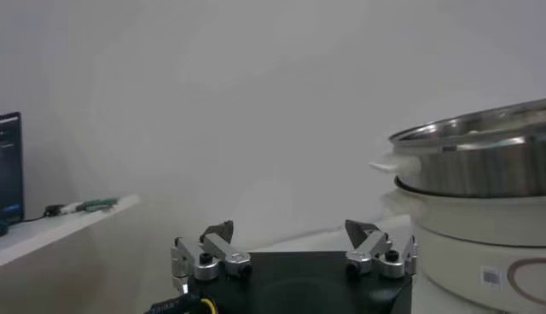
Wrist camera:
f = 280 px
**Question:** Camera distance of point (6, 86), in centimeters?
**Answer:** Point (6, 86) sits about 71.4 centimeters away.

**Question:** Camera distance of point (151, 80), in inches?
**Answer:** Depth: 27.4 inches.

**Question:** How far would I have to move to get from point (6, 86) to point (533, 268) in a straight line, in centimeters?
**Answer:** Around 109.2 centimeters.

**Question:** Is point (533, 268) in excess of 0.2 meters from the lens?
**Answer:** Yes.

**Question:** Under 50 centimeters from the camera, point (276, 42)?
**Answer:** No.

